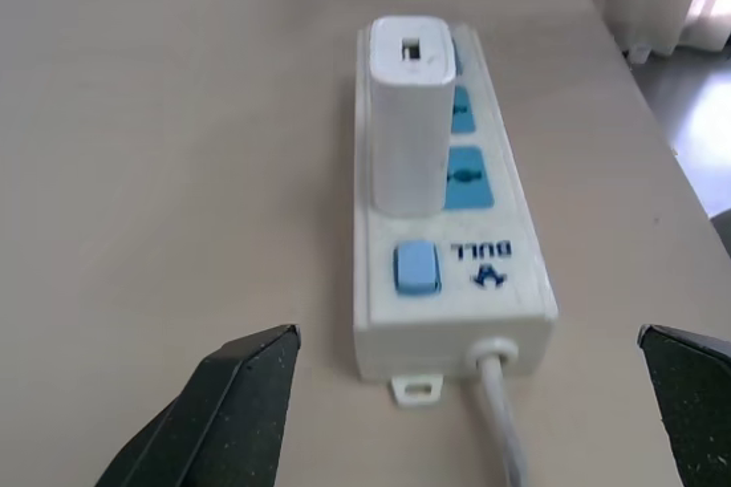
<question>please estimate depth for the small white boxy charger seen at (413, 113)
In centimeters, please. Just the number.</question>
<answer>14</answer>
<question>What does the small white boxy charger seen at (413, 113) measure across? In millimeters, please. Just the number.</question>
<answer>24</answer>
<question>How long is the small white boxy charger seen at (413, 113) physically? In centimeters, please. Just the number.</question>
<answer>6</answer>
